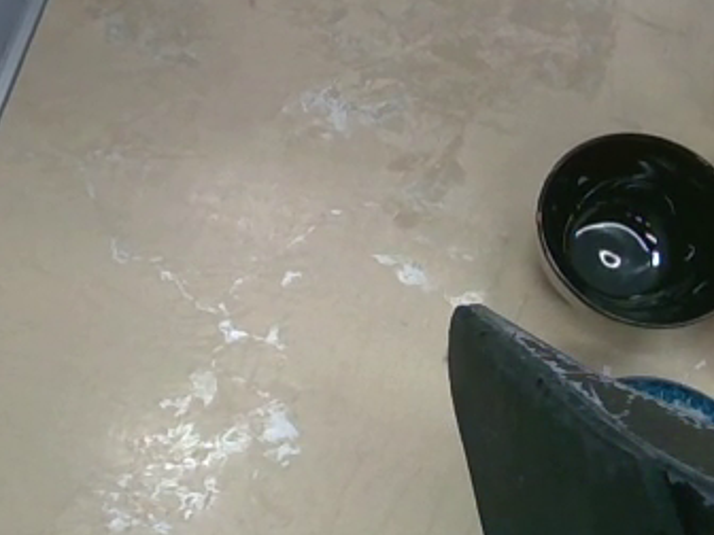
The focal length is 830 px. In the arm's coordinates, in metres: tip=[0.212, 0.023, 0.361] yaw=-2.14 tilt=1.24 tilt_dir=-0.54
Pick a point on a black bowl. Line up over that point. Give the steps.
Black bowl: pixel (642, 226)
Spot straight below the gripper: (272, 474)
Error right in the picture ≈ 0.220 m
Error up in the picture ≈ 0.135 m
Picture right, in the arm's axes = (cos(yaw), sin(yaw)) = (cos(-2.14), sin(-2.14)) = (-0.539, -0.842)
Picture up, in the arm's axes = (-sin(yaw), cos(yaw)) = (0.842, -0.539)
Move = error right · picture right + error up · picture up = 0.220 · (-0.539, -0.842) + 0.135 · (0.842, -0.539) = (-0.005, -0.258) m
Goal = tip + move = (0.212, 0.023) + (-0.005, -0.258) = (0.207, -0.235) m
Distance to move = √((-0.005)² + (-0.258)²) = 0.258 m
Lined up already (within 0.02 m)? 0.258 ≥ 0.02, so no
